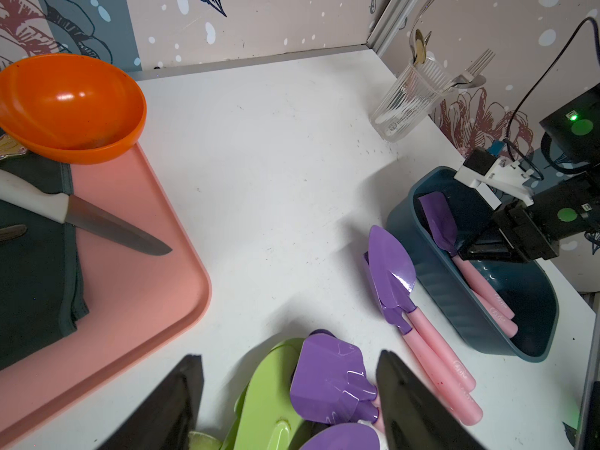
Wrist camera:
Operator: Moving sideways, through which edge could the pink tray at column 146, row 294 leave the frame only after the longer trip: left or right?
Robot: right
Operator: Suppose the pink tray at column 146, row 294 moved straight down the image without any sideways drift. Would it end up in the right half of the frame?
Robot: no
